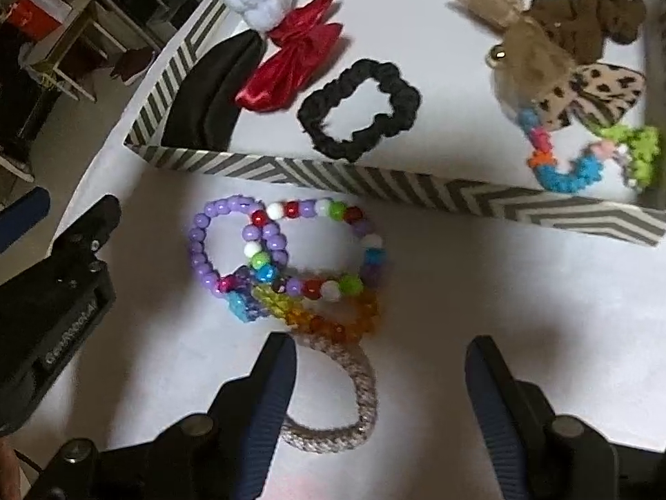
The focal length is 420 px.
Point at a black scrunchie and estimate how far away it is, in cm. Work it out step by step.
Location: (404, 98)
Opposite edges: (313, 143), (403, 80)
Span in the image = sqrt((403 - 313)^2 + (143 - 80)^2) = 110 px
Real span ≈ 6.0 cm
Depth = focal length * real span / span in the image = 420 * 6.0 / 110 = 22.9 cm
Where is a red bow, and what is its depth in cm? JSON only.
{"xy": [304, 39], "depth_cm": 24.9}
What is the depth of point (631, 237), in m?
0.153
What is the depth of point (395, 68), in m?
0.225
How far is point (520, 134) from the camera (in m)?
0.195
